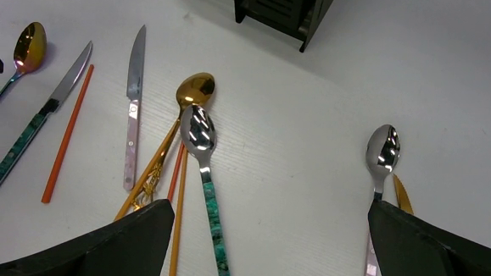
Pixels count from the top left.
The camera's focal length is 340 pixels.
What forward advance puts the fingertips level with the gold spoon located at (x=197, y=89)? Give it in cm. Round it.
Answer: Still 26 cm.
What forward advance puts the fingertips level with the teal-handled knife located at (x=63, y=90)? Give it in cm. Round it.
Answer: Still 26 cm.
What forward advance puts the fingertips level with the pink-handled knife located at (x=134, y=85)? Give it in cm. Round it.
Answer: Still 27 cm.
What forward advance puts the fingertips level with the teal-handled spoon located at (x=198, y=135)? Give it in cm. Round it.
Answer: Still 20 cm.
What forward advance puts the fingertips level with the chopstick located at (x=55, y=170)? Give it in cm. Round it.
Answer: Still 17 cm.
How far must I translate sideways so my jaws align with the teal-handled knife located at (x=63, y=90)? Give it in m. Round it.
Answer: 0.27 m to the left, more or less.
